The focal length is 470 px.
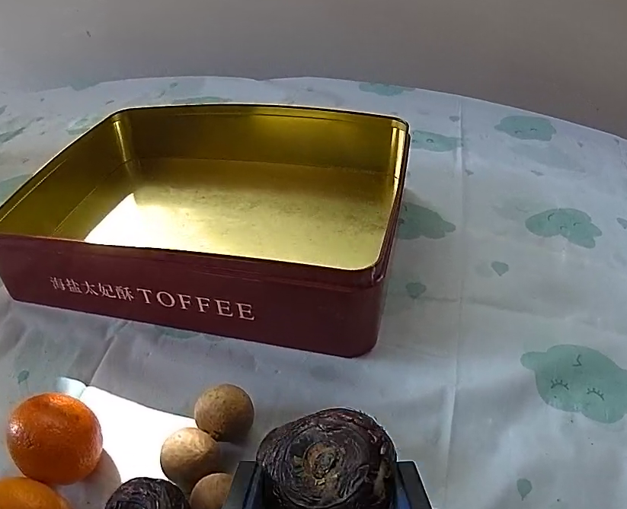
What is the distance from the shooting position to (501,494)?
158 mm

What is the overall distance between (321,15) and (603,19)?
375 millimetres

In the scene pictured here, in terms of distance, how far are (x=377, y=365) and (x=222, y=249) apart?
0.406 ft

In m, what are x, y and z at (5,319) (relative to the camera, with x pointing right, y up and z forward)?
(-0.188, -0.030, 0.240)

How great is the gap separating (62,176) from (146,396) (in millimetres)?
203

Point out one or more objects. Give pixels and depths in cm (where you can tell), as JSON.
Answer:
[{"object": "dark wrinkled water chestnut", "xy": [328, 485]}, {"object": "open red toffee tin", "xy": [206, 303], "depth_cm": 21.4}]

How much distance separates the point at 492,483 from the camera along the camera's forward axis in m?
0.162

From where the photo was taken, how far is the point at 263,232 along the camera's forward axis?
11.59 inches

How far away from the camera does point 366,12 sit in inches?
22.76

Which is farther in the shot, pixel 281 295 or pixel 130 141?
pixel 130 141

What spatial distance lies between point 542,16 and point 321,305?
54.7 centimetres

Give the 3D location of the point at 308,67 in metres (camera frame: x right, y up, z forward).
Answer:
(-0.008, 0.276, 0.647)

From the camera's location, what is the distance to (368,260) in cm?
27.1

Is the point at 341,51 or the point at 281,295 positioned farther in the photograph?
the point at 341,51

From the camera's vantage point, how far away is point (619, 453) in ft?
0.550

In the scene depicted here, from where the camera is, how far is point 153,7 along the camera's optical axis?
645mm

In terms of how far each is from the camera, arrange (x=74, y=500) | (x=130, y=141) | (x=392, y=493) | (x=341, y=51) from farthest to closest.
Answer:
(x=341, y=51)
(x=130, y=141)
(x=74, y=500)
(x=392, y=493)

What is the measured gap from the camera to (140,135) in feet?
1.192
